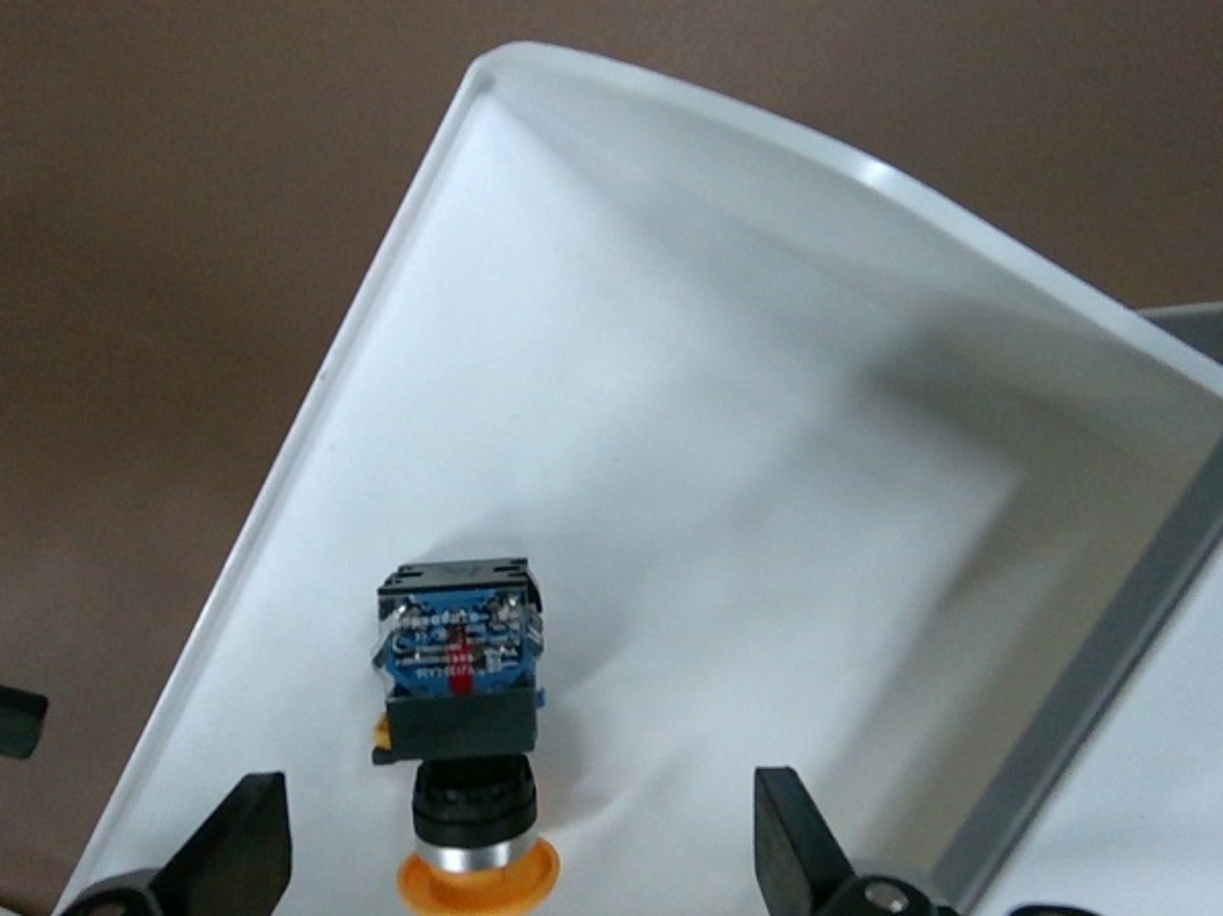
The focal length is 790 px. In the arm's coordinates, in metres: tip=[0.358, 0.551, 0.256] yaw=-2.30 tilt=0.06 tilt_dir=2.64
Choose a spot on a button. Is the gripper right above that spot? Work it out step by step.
Button: pixel (459, 706)
Spot straight below the gripper: (523, 754)
Gap right in the picture ~ -0.013 m
Gap up in the picture ~ 0.012 m
Picture right, in the arm's axes = (cos(yaw), sin(yaw)) = (cos(-2.30), sin(-2.30)) = (-0.666, -0.746)
Picture up, in the arm's axes = (-sin(yaw), cos(yaw)) = (0.746, -0.666)
Move = gap right * picture right + gap up * picture up = -0.013 * (-0.666, -0.746) + 0.012 * (0.746, -0.666) = (0.018, 0.002) m
Goal = tip + move = (0.358, 0.551) + (0.018, 0.002) = (0.376, 0.553) m
Length of the move = sqrt(0.018**2 + 0.002**2) = 0.018 m
Lined up (within 0.02 m)? 0.018 < 0.02, so yes
